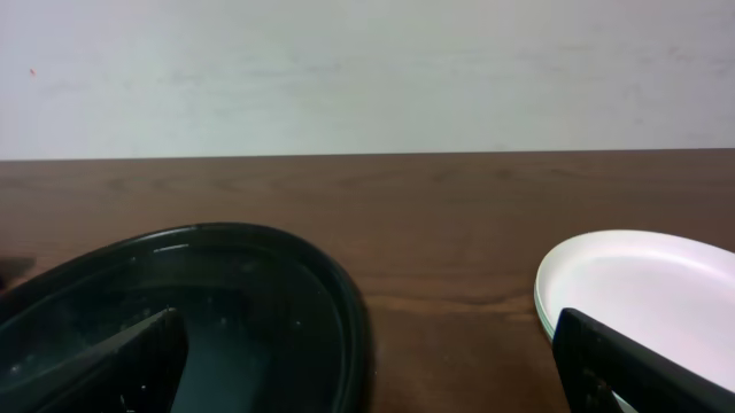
What depth would a depth sensor at the camera report for the plates near (643, 281) in mm? Roughly is fine.
approximately 313 mm
So how much further back is pixel (147, 103) than pixel (571, 258), then in mm? Roughly is fine.
approximately 303 mm
Say how far the plates near (643, 281) is from pixel (22, 289). In mm, please. Roughly is fine.
approximately 575 mm
How far does pixel (407, 295) sit from pixel (76, 184) in mm? Roughly is fine.
approximately 601 mm
Find the depth of pixel (191, 204). In mm, please. Roughly is fine.
approximately 523 mm
distance from pixel (72, 121) to pixel (571, 258) in mm? Roughly is fine.
approximately 829 mm
